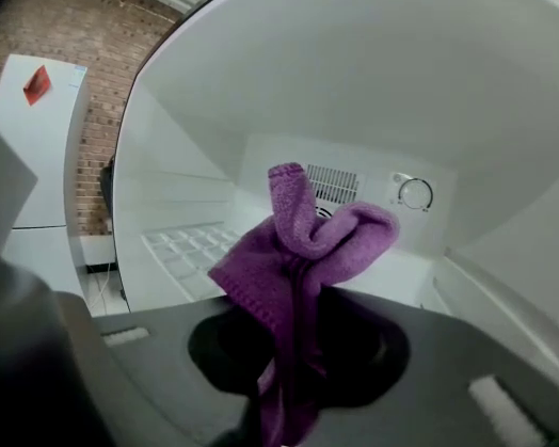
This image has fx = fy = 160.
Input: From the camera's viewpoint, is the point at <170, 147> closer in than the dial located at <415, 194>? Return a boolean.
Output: false
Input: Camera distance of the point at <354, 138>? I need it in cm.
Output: 15.7 cm
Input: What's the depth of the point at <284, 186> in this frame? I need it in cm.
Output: 8.1 cm
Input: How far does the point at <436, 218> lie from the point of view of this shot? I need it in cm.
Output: 13.3 cm
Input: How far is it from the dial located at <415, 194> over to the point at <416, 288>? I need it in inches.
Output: 4.6 in
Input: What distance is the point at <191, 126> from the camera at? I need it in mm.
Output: 196 mm
